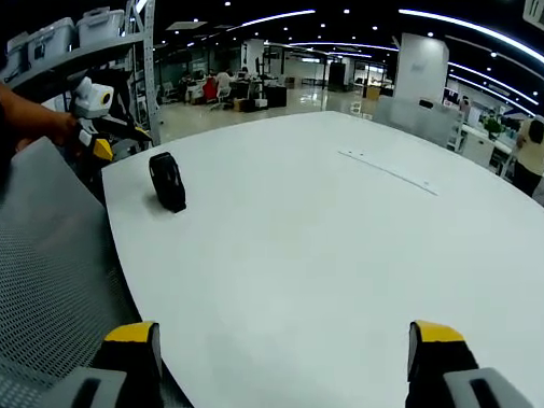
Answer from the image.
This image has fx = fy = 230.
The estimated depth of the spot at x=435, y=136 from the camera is 87cm.
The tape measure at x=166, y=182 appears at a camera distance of 35cm.
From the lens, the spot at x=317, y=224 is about 34cm away.
